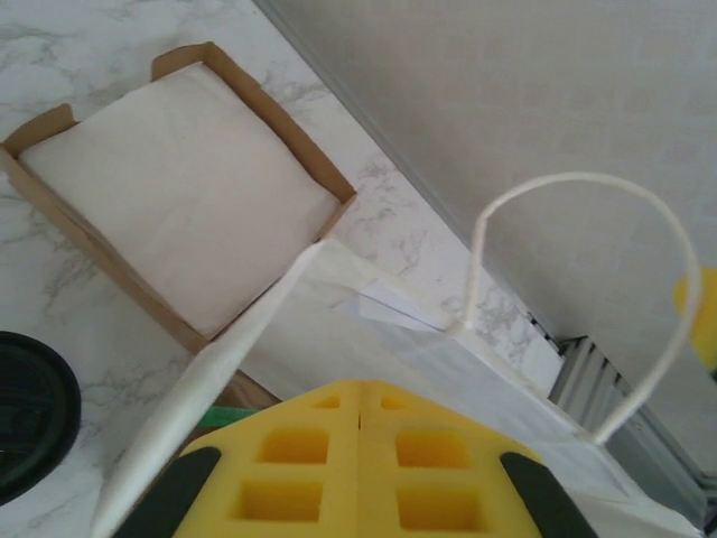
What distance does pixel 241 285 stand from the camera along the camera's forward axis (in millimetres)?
377

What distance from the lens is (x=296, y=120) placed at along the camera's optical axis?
501mm

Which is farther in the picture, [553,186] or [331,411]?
[553,186]

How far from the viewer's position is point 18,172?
30.2cm

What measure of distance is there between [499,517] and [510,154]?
21.09 inches

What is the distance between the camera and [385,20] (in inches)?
20.73

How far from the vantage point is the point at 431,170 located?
619mm

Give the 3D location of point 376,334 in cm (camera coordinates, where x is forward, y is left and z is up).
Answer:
(18.8, -0.9, -2.9)

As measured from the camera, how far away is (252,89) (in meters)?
0.426

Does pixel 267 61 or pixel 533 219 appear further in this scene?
pixel 533 219

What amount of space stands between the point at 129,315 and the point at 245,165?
6.63 inches

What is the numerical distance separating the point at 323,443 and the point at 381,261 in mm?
426

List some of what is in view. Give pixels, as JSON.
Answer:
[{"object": "thin green stick", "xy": [219, 418]}, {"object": "white loop handle", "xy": [474, 270]}]

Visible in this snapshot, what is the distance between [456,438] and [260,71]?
1.690ft

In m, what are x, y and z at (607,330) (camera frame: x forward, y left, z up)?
(0.596, -0.344, -0.086)

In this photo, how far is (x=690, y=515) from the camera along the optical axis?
59.1 cm

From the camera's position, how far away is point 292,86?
0.515m

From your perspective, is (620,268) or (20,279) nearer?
(20,279)
